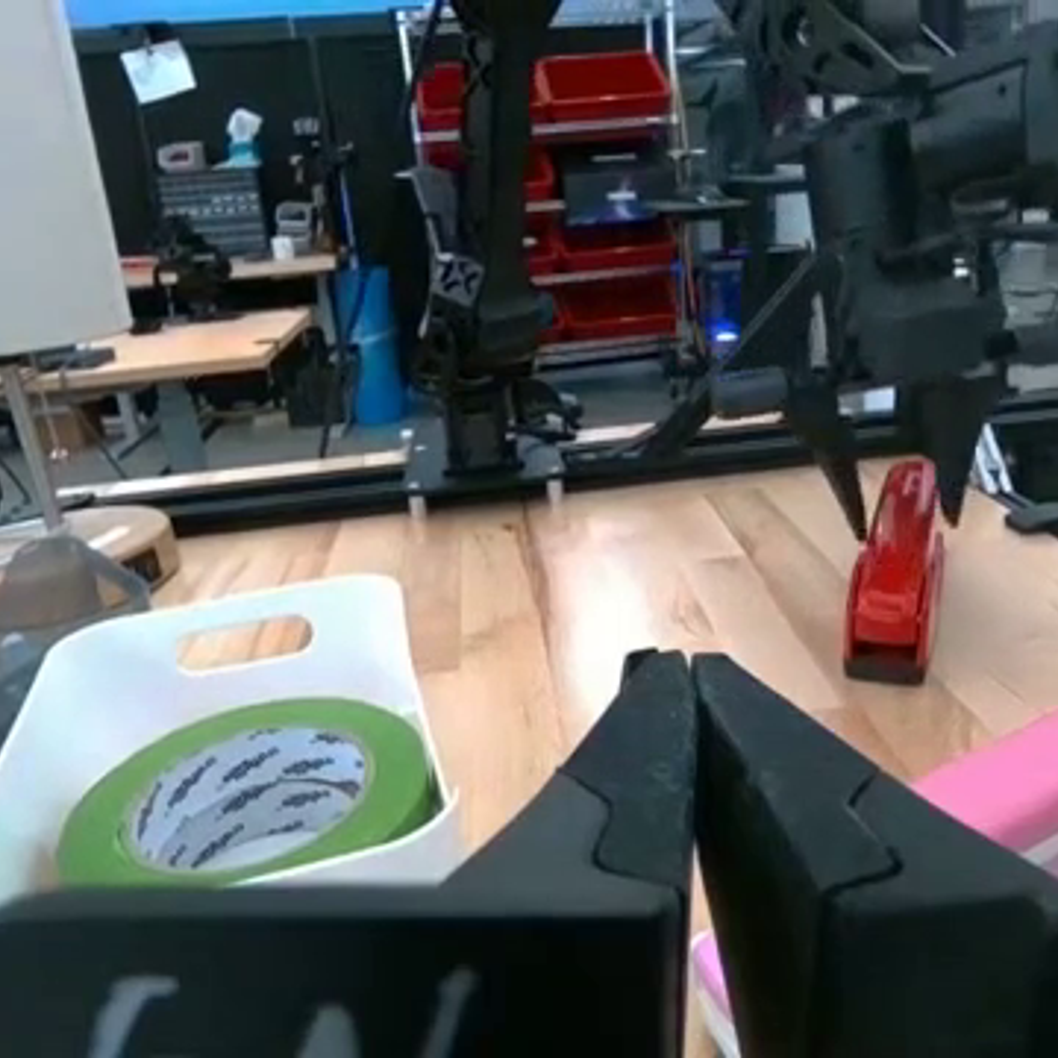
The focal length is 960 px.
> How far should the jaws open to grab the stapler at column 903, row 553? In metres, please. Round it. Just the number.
0.04
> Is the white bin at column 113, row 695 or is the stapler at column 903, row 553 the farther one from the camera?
stapler
